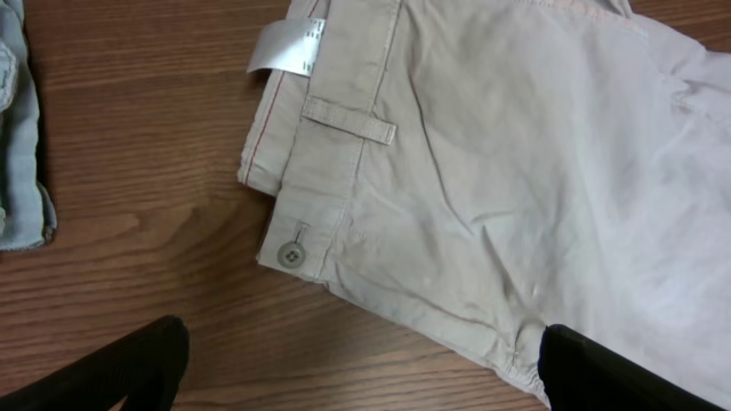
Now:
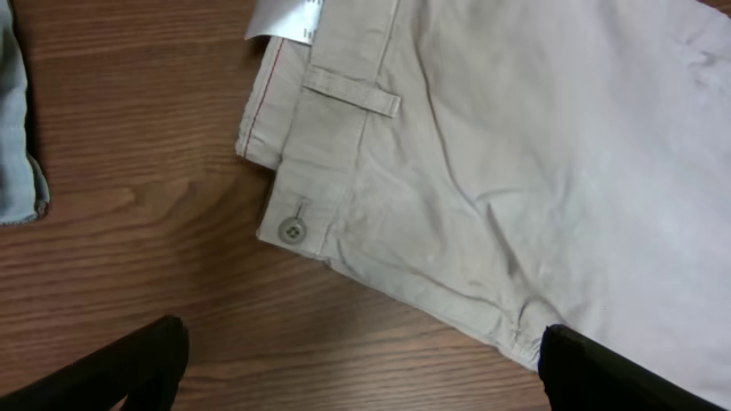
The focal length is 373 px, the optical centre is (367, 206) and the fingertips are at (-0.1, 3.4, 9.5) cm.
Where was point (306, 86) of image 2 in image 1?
[305, 115]
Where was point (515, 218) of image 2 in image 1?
[508, 240]
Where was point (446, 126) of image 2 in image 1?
[439, 152]
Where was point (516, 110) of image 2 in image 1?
[507, 136]
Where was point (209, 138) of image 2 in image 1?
[213, 165]
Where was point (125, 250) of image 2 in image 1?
[128, 275]
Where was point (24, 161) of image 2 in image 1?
[34, 189]
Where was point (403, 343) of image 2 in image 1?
[403, 366]
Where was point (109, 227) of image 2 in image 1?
[113, 252]
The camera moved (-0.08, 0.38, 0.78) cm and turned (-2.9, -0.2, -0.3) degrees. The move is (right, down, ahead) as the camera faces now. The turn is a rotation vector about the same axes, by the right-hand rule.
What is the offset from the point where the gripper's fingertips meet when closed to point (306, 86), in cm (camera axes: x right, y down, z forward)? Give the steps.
Same point in image 1: (305, 115)
Lens distortion: small
Corrected for the turn = (305, 115) rotated by (2.9, 0.2, 0.3) degrees = (306, 94)
Parallax in y = 94 − 86 = 8 px, too small to triangulate
Depth by eye ≈ 24.8 cm
Right of the camera = (x − centre x) × depth ÷ focal length = (306 − 367) × 24.8 ÷ 373 = -4.1 cm
Down from the camera = (y − centre y) × depth ÷ focal length = (86 − 206) × 24.8 ÷ 373 = -8.0 cm
Offset = (right, down, depth) − fingertips = (-4.1, -8.0, 24.8) − (-0.1, 3.4, 9.5) = (-4.0, -11.4, 15.3) cm
Is that point where the fingertips would close? no
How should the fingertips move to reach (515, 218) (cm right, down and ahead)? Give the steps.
Same point in image 1: (508, 240)
Lens distortion: small
Corrected for the turn = (508, 240) rotated by (2.9, 0.2, 0.3) degrees = (509, 222)
Parallax in x = 509 − 515 = -6 px, too small to triangulate
Depth by eye ≈ 26.6 cm
Right of the camera = (x − centre x) × depth ÷ focal length = (515 − 367) × 26.6 ÷ 373 = 10.6 cm
Down from the camera = (y − centre y) × depth ÷ focal length = (218 − 206) × 26.6 ÷ 373 = 0.9 cm
Offset = (right, down, depth) − fingertips = (10.6, 0.9, 26.6) − (-0.1, 3.4, 9.5) = (10.7, -2.5, 17.1) cm
Is that point where the fingertips would close? no
